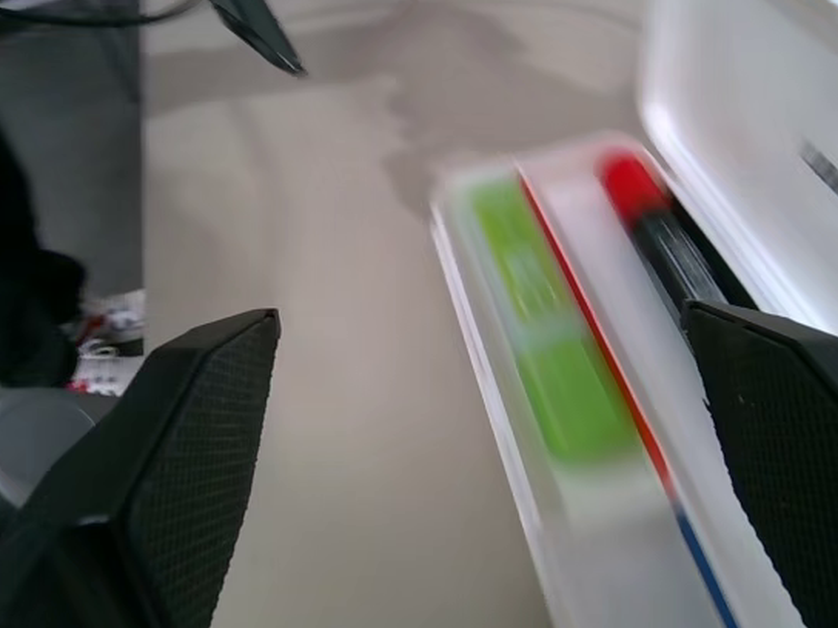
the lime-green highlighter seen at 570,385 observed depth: 0.169 meters
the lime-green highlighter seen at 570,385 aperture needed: 0.023 meters
